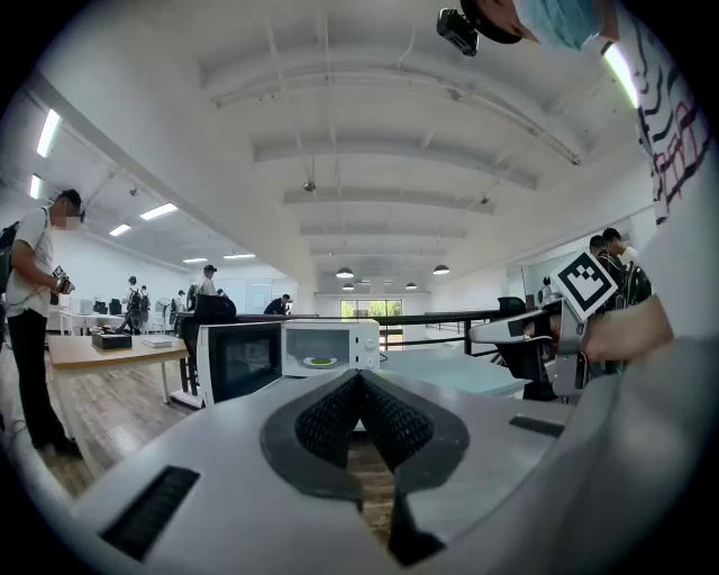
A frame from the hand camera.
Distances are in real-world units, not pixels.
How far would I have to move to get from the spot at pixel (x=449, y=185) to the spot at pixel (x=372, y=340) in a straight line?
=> 4.24 metres.
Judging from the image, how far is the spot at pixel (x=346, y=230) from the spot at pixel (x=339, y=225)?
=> 0.28 metres.
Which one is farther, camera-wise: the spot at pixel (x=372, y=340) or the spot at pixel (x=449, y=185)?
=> The spot at pixel (x=449, y=185).
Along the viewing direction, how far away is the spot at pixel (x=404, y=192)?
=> 3.71 metres.
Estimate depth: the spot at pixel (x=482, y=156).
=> 2.34 metres.
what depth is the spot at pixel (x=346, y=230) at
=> 4.95 metres.
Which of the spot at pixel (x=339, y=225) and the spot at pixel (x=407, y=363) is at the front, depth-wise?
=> The spot at pixel (x=407, y=363).
